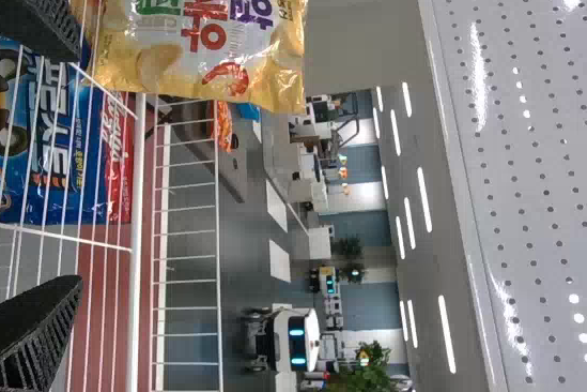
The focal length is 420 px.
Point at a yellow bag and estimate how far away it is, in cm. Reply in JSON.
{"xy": [196, 27], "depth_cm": 45.2}
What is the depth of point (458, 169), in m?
0.414
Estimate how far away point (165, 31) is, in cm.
44.7
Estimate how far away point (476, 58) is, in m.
0.440
